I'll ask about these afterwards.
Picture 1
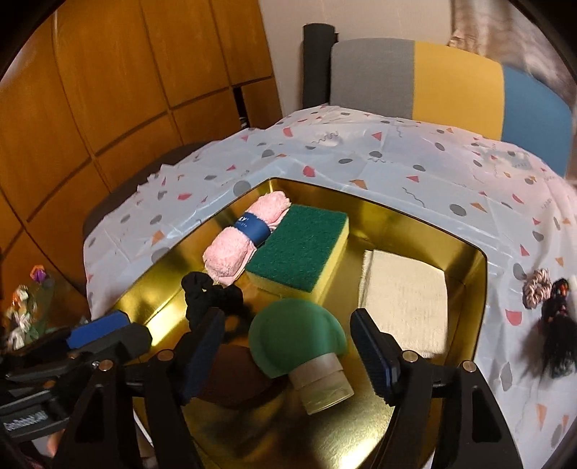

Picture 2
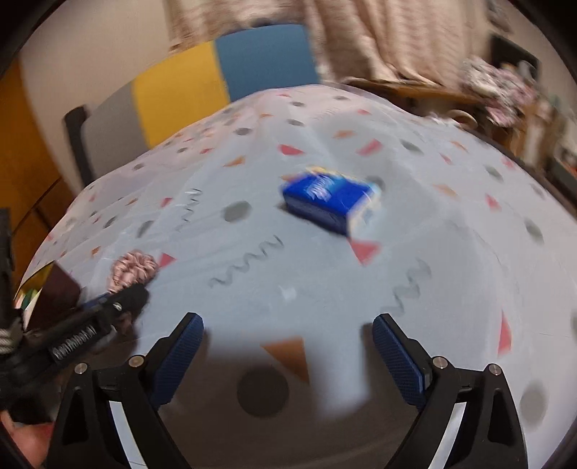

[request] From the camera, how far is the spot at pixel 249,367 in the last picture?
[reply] Its depth is about 117 millimetres.
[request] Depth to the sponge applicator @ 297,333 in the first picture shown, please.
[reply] It's about 146 millimetres away.
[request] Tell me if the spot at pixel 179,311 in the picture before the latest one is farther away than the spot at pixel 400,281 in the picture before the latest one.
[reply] yes
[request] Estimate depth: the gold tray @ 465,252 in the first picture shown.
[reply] It's 161 millimetres away.
